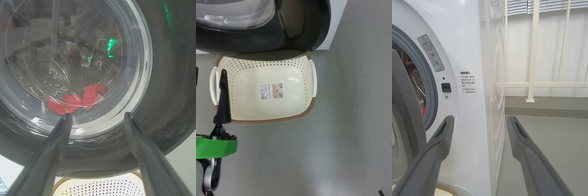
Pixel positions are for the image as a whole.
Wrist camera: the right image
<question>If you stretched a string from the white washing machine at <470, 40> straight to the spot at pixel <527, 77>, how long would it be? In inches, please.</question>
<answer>About 36.6 in, straight-line.</answer>
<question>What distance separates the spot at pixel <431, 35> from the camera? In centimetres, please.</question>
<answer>I'd estimate 25.8 cm.</answer>
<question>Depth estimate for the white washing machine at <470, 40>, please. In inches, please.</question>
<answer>Its depth is about 9.4 in.</answer>
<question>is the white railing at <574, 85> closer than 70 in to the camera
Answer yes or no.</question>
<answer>yes</answer>
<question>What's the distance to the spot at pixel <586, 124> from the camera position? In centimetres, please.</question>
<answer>Around 89.8 cm.</answer>
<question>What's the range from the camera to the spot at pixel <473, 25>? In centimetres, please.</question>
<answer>It's roughly 22.8 cm from the lens.</answer>
